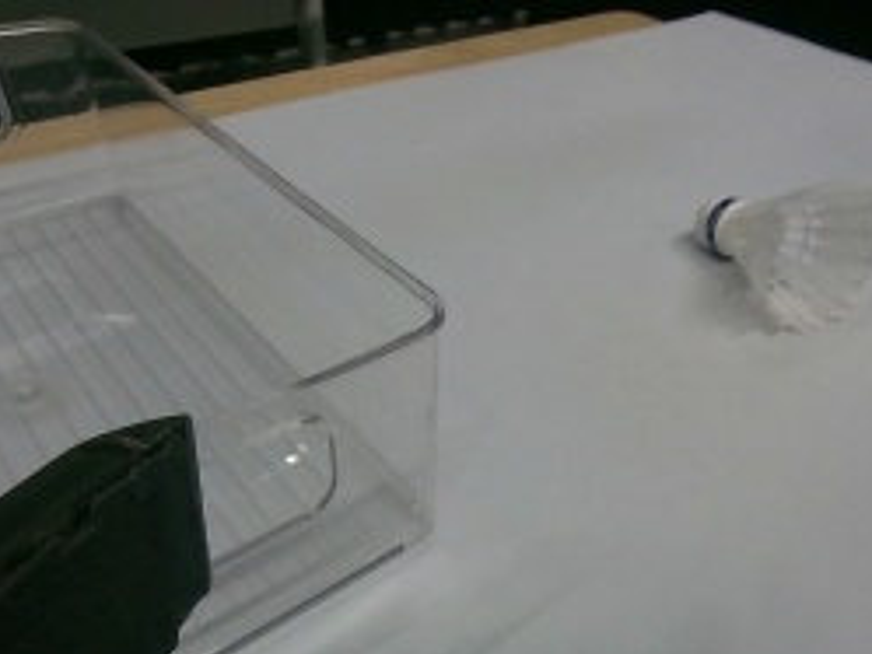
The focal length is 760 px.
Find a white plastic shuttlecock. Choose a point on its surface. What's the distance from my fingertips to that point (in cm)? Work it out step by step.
Where the fingertips would meet: pixel (576, 463), depth ≈ 11.2 cm
White plastic shuttlecock: pixel (831, 239), depth ≈ 31.2 cm
Forward = object depth − fingertip depth = 31.2 − 11.2 = 20.0 cm
Right of the fingertips ≈ 12.5 cm
Down from the fingertips ≈ -8.1 cm
Distance = √(forward² + right² + down²) = √(20.0² + 12.5² + (-8.1)²) = 24.9 cm
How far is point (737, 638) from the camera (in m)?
0.204
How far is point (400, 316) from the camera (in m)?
0.190
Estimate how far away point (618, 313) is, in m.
0.315
